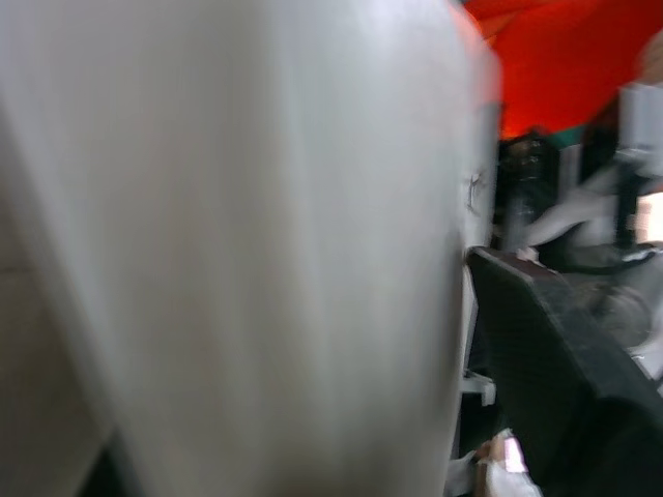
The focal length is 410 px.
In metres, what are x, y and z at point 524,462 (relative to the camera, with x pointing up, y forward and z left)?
(-0.035, 0.067, -0.032)

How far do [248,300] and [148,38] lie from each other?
0.153 ft

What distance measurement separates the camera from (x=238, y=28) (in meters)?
0.062

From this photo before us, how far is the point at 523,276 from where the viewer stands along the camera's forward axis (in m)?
0.071

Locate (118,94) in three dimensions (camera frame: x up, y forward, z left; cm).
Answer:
(2.9, 7.5, 3.9)

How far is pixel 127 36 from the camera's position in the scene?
2.49 inches

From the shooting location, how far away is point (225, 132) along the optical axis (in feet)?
0.235

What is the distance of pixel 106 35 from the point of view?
63 mm

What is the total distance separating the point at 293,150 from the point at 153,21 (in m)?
0.029

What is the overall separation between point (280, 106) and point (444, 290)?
1.90 inches

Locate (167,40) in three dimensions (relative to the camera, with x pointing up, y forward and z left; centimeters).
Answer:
(3.3, 6.3, 2.6)

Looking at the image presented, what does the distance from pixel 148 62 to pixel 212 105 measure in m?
0.011

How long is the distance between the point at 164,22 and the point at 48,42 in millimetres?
19

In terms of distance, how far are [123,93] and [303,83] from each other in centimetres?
3.3

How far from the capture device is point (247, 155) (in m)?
0.079

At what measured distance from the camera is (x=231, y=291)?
0.080 metres

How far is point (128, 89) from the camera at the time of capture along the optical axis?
0.068 meters

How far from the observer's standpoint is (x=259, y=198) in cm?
7.5
